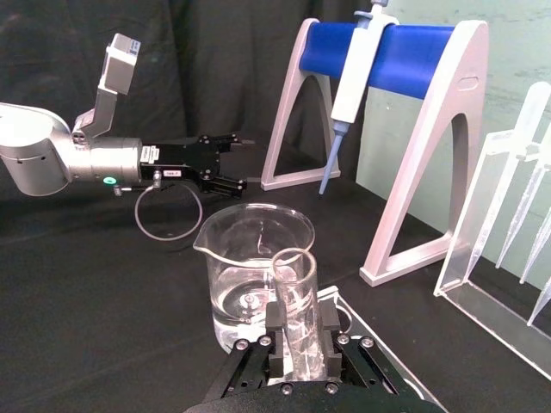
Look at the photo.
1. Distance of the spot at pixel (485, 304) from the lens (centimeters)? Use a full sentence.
The distance between the lens and the spot at pixel (485, 304) is 36.5 centimeters.
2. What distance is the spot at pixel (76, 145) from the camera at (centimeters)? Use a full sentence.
The z-distance from the camera to the spot at pixel (76, 145) is 38.0 centimeters.
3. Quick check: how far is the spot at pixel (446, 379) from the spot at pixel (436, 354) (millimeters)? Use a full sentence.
Measured point to point, the spot at pixel (446, 379) and the spot at pixel (436, 354) are 25 millimeters apart.
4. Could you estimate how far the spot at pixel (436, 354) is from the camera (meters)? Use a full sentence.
The range from the camera to the spot at pixel (436, 354) is 0.317 meters.
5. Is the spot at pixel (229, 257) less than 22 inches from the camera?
yes
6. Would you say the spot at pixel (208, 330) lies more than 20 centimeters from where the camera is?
yes
